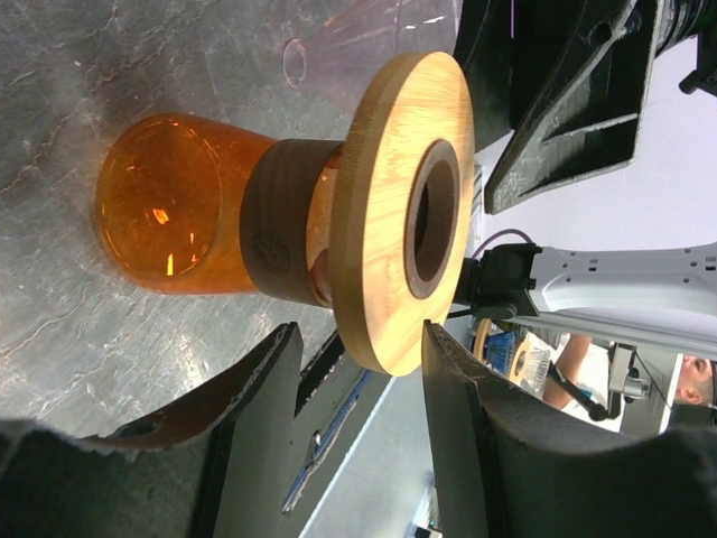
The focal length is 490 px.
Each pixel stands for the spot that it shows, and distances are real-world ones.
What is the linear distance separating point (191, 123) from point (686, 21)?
25.3 centimetres

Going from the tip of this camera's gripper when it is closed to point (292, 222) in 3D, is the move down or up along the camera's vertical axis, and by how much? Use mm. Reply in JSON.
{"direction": "up", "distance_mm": 35}

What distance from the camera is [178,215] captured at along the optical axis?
0.197 metres

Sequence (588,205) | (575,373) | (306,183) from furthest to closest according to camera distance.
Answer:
1. (575,373)
2. (588,205)
3. (306,183)

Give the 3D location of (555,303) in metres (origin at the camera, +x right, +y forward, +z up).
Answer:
(0.222, 0.543, -0.039)

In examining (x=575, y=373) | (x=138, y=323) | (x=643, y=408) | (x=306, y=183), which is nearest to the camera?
(x=306, y=183)

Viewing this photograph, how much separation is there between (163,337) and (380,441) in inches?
15.49

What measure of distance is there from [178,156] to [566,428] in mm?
186

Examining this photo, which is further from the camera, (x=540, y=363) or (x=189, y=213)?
(x=540, y=363)

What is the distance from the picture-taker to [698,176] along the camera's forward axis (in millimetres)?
714

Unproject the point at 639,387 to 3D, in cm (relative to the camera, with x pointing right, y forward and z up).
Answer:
(63.0, 107.0, -26.6)

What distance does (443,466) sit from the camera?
0.107 meters

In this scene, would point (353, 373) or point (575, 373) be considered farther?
point (575, 373)

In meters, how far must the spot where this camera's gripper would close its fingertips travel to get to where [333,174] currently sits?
0.058

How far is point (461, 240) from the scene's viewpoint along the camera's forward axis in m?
0.224

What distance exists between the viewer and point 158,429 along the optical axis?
7.1 cm

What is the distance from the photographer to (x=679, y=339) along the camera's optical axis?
860 mm

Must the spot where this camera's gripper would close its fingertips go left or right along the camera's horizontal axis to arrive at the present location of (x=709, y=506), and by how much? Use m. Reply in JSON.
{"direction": "right", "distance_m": 0.022}

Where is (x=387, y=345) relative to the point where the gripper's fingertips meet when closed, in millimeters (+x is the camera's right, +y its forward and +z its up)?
(9, 5, -5)

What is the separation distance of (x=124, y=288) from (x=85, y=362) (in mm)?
38

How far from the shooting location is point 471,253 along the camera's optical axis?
842mm

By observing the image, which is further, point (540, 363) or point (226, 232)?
point (540, 363)

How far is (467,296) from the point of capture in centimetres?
60.2

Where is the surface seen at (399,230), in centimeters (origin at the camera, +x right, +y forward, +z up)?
(1.3, 15.0, 1.2)

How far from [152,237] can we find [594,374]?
1534mm

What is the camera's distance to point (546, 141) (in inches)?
8.23

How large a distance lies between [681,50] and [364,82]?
1.694 feet
